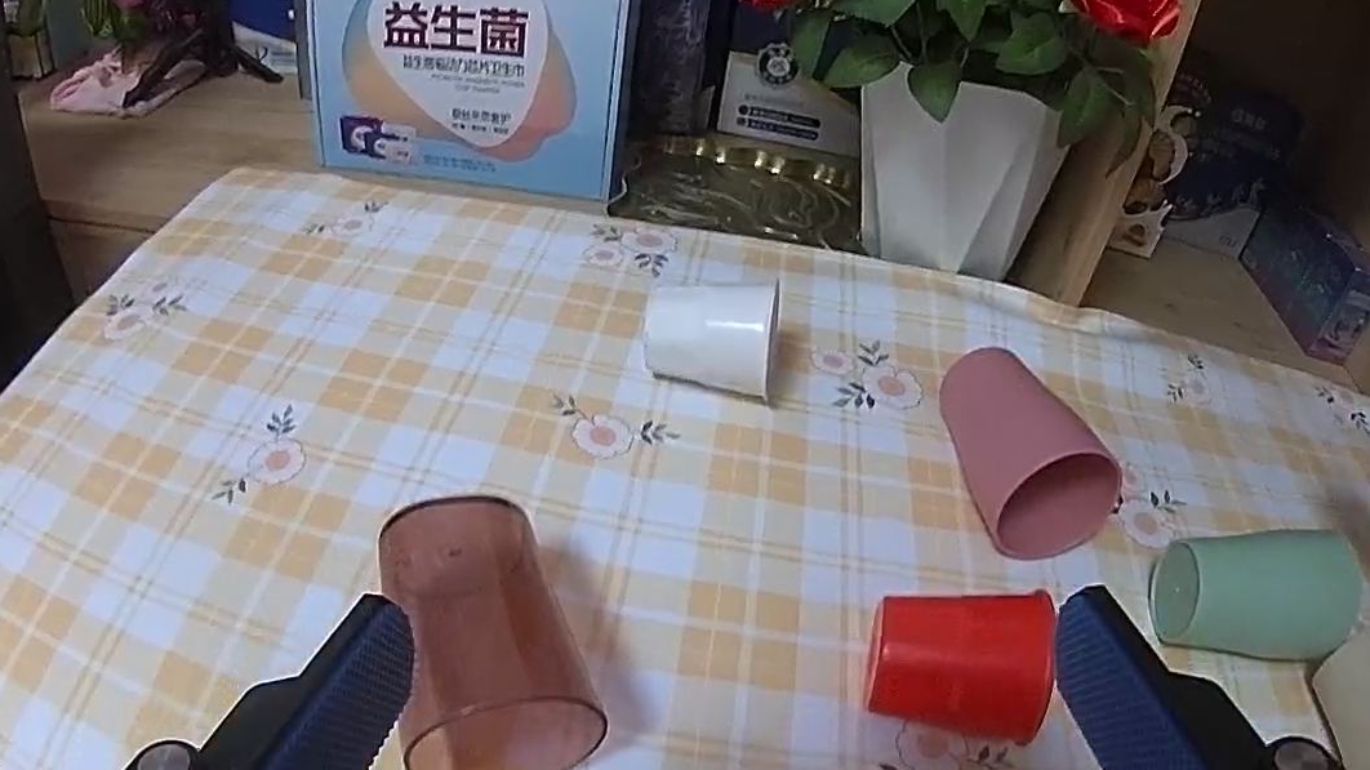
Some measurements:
> To widen the gap between the white cup located at 708,334 and the pink cup located at 1067,510 by moving only the white cup located at 708,334, should it be shoved left or right in the image?
A: left
B: right
A
> Suppose the pink cup located at 1067,510 is rotated so it points at the white cup located at 708,334. Does it then point right or left in the camera's view?
A: left
B: right
A
> If they were matching objects, which would take up fewer pixels in this wrist-camera shot, the white cup located at 708,334 or the red cup located at 966,661?
A: the red cup
B: the white cup
B
> If a plate must go to the right of both the red cup located at 966,661 and the green cup located at 1275,591 in the image, which one must it go beside, the red cup located at 966,661 or the green cup located at 1275,591?
A: the green cup
B: the red cup
A
> If I tell someone to run a cable straight from the camera to one object, which needs less cable, the white cup located at 708,334 or the red cup located at 966,661?
A: the white cup
B: the red cup
B
